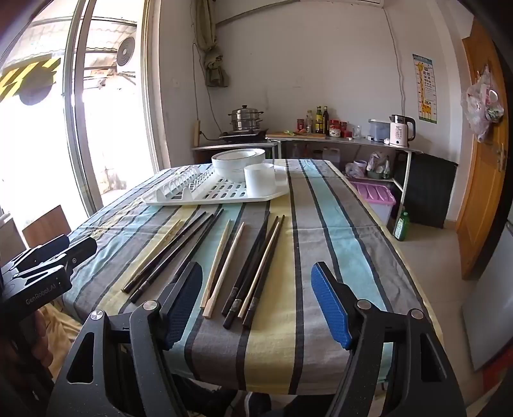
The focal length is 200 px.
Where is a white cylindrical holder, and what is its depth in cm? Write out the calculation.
Position in the image: (260, 181)
Edge pixels: (245, 182), (275, 178)
Apparent size = sqrt((275 - 245)^2 + (182 - 178)^2) = 30 px
Real size: about 6.6 cm
Depth = focal length * real size / apparent size = 200 * 6.6 / 30 = 44.0 cm
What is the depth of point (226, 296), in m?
0.212
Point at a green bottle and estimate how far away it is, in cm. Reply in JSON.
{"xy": [403, 225], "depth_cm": 122.7}
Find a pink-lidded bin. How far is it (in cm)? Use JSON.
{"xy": [380, 199], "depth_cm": 126.6}
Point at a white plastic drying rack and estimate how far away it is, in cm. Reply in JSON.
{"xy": [204, 191], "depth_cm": 50.6}
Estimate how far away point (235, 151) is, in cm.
60.9
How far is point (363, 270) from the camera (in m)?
0.225
